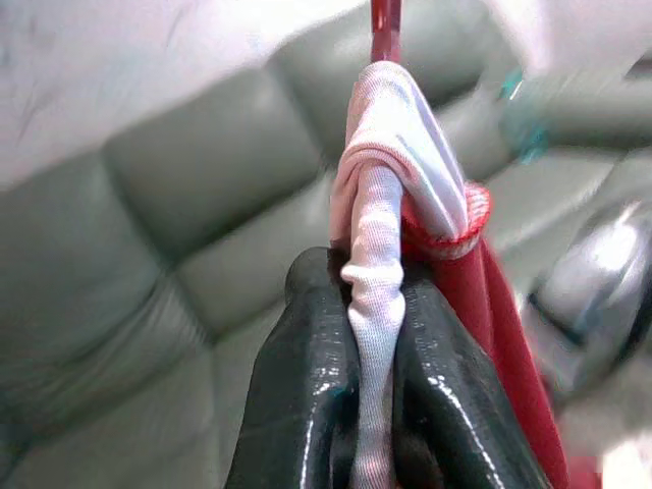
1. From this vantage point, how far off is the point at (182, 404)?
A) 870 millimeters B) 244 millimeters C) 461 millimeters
A
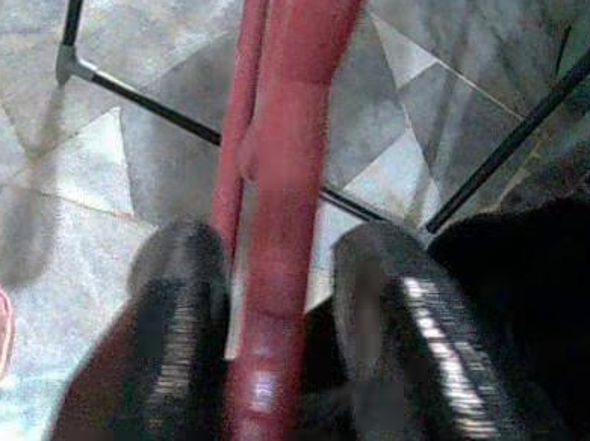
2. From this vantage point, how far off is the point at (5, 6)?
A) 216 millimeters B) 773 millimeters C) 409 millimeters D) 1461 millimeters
B
